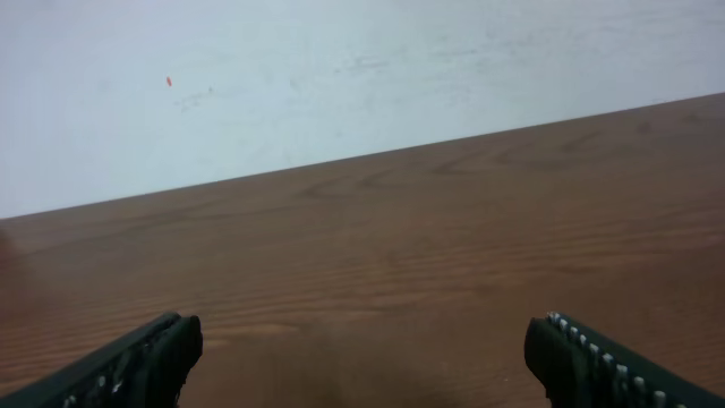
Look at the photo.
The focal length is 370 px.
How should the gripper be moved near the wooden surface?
Lower it slowly so the fingers don't scratch or hit the wood.
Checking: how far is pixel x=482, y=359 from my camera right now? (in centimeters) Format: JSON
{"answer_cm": 27.3}
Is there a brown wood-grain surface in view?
Yes, there is.
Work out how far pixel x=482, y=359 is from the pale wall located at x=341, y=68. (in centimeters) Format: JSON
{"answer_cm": 44.6}
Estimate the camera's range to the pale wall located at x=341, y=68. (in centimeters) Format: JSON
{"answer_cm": 55.7}
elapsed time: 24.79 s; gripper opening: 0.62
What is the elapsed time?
24.79 s
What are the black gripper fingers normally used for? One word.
Grasping
